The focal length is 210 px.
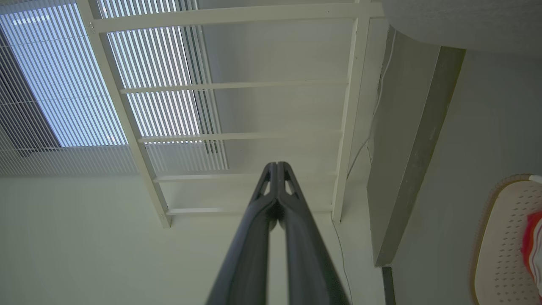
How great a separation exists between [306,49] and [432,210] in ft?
2.44

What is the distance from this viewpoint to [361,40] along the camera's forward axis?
614mm

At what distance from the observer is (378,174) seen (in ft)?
2.88

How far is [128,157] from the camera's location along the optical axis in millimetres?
1117

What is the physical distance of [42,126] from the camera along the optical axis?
104.5 cm

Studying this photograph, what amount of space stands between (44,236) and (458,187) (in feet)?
5.93

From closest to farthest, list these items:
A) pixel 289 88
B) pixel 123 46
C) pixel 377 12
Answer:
pixel 377 12 < pixel 123 46 < pixel 289 88

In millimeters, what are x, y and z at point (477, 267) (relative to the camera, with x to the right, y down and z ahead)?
(377, 209, 355)

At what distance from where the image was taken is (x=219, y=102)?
970 mm

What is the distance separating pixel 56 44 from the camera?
0.84 meters

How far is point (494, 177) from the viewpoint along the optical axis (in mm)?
450

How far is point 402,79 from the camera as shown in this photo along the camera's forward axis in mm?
676

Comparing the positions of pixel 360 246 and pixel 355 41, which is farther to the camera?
pixel 360 246

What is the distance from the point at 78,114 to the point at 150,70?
0.59 metres

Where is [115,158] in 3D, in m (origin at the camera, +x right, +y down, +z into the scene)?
(-0.851, 0.037, 1.122)

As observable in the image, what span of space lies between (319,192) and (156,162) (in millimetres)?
806

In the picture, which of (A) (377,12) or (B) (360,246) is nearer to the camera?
(A) (377,12)

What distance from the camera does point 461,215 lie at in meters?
0.55

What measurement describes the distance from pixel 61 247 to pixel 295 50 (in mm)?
1490

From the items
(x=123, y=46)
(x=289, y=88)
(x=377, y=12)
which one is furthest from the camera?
(x=289, y=88)

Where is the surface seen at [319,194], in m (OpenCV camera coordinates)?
(0.240, 0.207, 1.001)

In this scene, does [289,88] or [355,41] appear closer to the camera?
[355,41]

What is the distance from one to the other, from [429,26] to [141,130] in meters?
0.99
